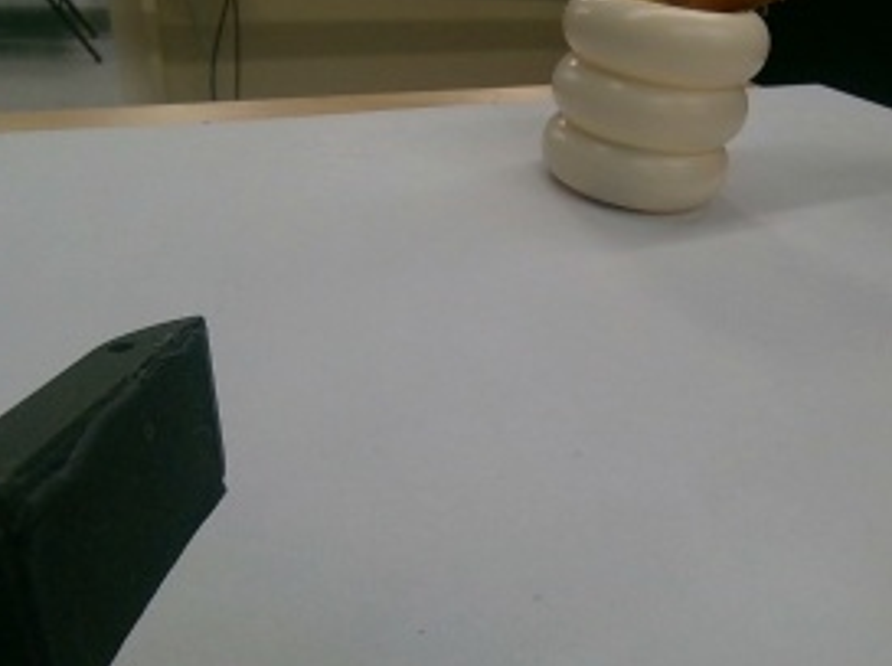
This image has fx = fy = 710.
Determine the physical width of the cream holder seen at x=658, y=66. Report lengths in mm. 96 millimeters.
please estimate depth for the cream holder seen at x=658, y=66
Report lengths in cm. 33.0 centimeters.
